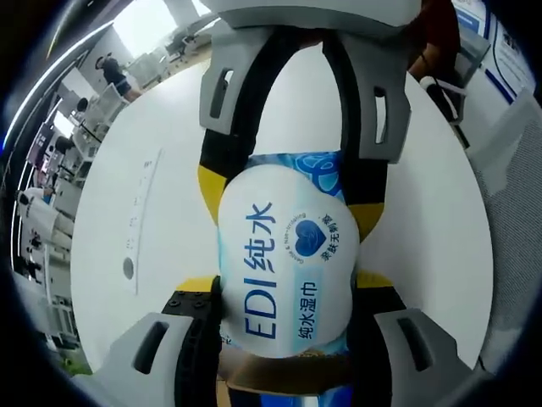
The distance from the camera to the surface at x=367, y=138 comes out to 2.7 in.
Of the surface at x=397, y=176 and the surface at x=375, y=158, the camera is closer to the surface at x=375, y=158.
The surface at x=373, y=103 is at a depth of 2.4 in.
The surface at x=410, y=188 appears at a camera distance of 7.0 in.
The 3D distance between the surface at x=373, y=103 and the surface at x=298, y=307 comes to 3.8 in.
